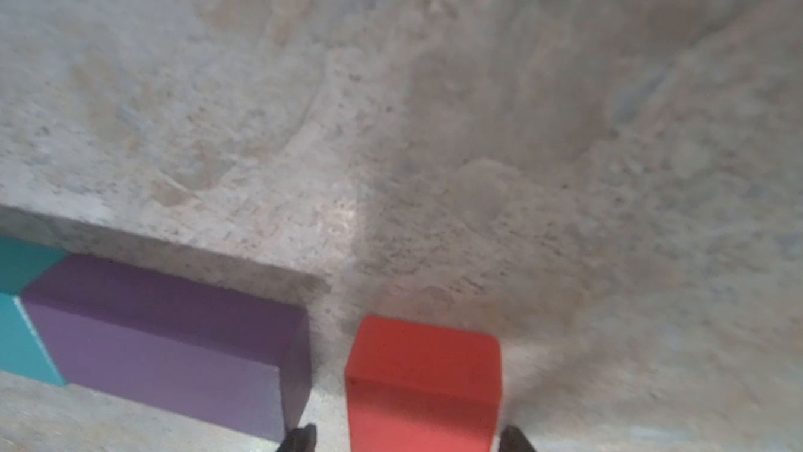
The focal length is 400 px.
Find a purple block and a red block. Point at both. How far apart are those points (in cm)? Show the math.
Purple block: at (180, 345), depth ≈ 8.2 cm
Red block: at (422, 375), depth ≈ 7.8 cm
Difference across the image ≈ 5.0 cm
Depth difference = 8.2 − 7.8 = 0.4 cm
Total distance = √(difference across the image² + depth difference²) = √(5.0² + 0.4²) = 5.0 cm
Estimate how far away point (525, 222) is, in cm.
7.2
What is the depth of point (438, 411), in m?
0.077
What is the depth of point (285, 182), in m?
0.077
